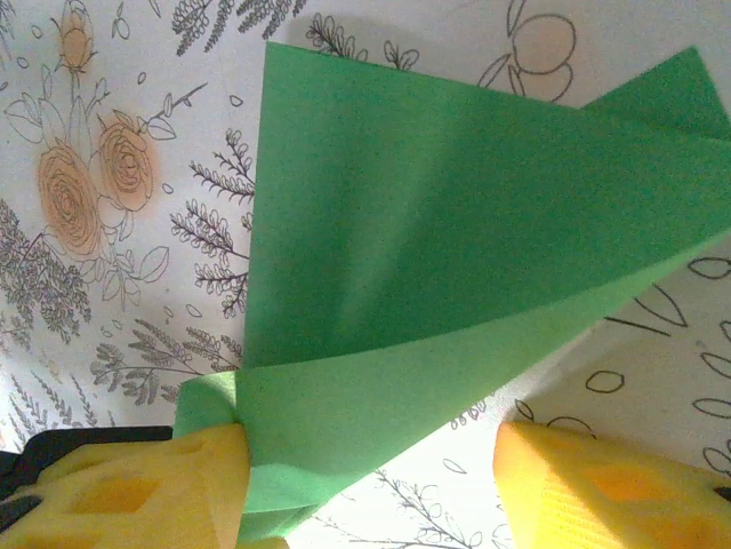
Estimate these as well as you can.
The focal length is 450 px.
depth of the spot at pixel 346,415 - 96mm.
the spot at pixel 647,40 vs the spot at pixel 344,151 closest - The spot at pixel 647,40.
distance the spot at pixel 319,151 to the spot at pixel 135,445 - 100mm.
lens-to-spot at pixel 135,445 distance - 128mm.
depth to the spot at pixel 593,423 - 82mm.
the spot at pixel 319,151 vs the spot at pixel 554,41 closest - The spot at pixel 554,41.
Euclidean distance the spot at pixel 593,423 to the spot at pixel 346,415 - 48mm.
